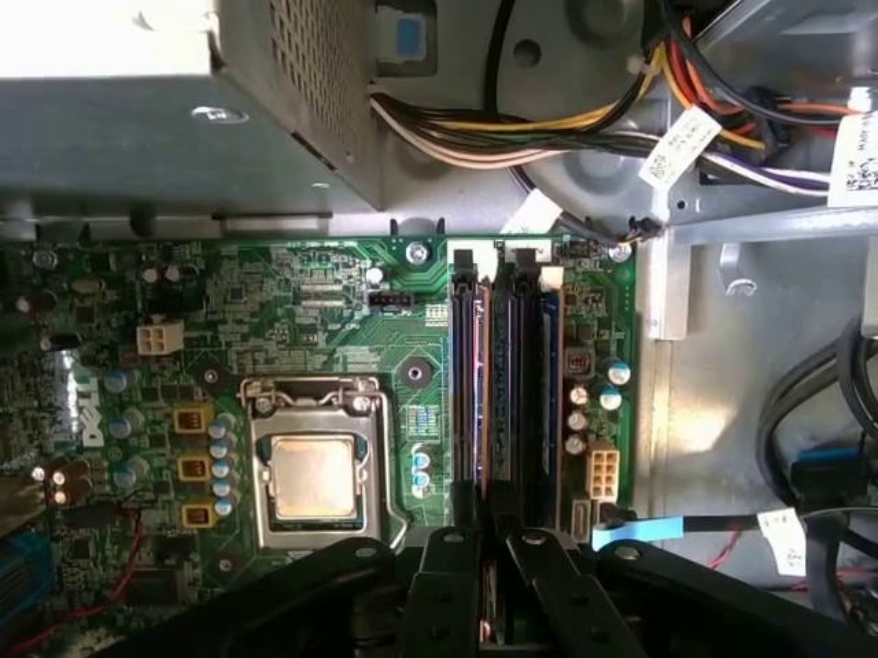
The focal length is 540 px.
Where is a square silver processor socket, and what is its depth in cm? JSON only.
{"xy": [312, 487], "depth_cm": 19.9}
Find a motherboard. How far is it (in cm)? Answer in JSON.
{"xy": [224, 407], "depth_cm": 19.9}
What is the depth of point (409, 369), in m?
0.197
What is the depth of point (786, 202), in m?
0.193
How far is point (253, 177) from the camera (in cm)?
11.3
